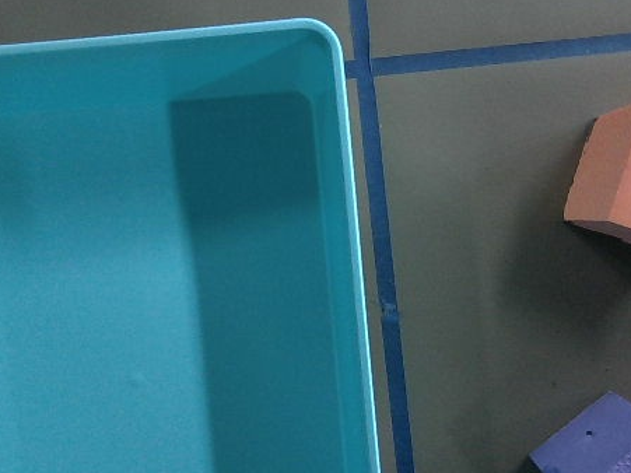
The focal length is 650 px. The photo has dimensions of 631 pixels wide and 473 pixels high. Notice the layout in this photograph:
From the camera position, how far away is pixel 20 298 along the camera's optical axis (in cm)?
36.0

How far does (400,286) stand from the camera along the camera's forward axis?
1.201 feet

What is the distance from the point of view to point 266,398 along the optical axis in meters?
0.366

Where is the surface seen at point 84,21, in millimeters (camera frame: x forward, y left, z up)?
(355, 126, 117)

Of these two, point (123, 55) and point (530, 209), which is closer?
point (123, 55)

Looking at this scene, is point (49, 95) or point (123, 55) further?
point (49, 95)

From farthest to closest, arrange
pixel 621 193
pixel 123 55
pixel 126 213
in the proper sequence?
pixel 126 213
pixel 621 193
pixel 123 55

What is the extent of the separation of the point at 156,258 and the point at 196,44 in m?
0.141

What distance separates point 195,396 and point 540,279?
0.205m

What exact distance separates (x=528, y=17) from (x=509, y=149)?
0.244 ft

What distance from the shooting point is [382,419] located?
36.9cm

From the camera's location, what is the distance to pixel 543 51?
1.184ft

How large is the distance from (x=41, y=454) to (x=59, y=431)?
1.6cm

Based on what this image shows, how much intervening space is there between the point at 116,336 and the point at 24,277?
0.059m

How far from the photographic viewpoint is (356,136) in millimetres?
363

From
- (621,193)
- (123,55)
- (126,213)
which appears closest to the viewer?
(123,55)

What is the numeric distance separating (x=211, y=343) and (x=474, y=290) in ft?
0.493

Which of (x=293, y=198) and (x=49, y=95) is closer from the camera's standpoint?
(x=49, y=95)

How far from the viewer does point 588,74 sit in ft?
1.188

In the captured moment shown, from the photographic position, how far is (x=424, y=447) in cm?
37.1

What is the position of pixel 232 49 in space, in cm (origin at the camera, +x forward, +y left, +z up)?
(27.4, 3.5, 7.9)

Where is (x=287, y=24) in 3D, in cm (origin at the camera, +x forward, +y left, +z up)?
(25.4, 1.1, 8.3)

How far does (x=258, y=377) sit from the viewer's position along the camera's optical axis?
365 mm
